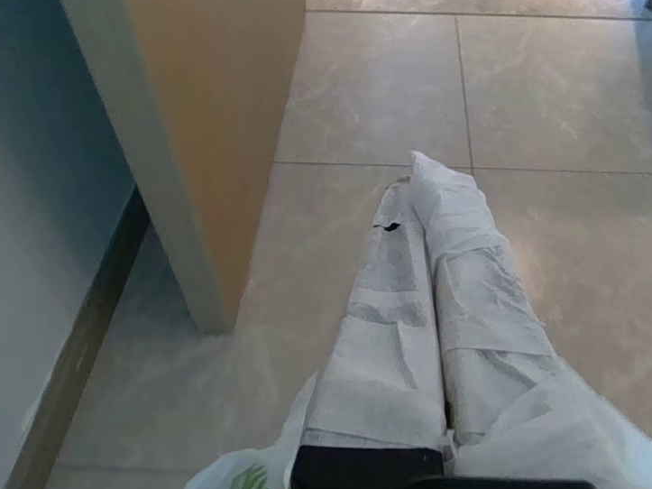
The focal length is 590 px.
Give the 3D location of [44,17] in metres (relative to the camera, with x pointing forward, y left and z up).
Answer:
(0.777, 0.365, 0.296)

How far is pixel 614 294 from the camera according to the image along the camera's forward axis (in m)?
0.931

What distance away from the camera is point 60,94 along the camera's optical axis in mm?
823

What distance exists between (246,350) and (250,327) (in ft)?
0.141

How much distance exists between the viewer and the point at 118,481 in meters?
0.793

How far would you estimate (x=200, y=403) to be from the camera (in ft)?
2.811

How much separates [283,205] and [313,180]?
84 mm

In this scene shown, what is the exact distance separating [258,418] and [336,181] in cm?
48.9

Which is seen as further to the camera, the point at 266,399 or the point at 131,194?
the point at 131,194

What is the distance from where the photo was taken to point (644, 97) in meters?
1.266

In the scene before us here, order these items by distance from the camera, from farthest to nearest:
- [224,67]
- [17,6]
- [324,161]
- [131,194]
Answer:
1. [324,161]
2. [131,194]
3. [224,67]
4. [17,6]

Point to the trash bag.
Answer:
[585,447]

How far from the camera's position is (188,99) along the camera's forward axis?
680 millimetres

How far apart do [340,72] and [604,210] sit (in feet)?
2.233

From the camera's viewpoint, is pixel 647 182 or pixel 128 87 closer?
pixel 128 87

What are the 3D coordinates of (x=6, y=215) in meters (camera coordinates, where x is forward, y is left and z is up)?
(0.719, 0.378, 0.035)

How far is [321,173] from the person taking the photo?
1157 mm

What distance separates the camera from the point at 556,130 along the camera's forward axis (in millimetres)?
1211
